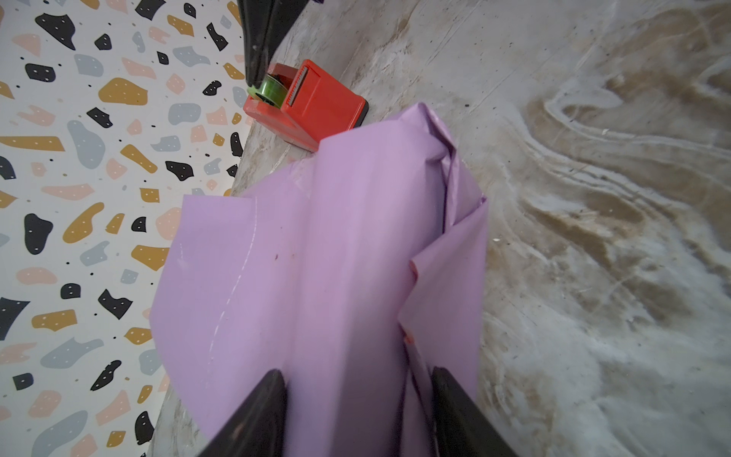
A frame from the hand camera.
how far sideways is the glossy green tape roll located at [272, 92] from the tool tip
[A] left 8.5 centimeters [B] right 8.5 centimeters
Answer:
[A]
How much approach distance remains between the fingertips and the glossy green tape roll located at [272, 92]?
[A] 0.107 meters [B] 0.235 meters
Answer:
[B]
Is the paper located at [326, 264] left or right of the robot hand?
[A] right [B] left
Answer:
[B]
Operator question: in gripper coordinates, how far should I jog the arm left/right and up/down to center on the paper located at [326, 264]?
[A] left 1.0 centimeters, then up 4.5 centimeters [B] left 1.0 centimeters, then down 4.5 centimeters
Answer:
[A]
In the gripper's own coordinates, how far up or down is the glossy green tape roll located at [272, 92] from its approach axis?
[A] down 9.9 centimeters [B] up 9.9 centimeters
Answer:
[B]
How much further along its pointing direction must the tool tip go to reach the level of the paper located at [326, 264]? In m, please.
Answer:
0.009 meters
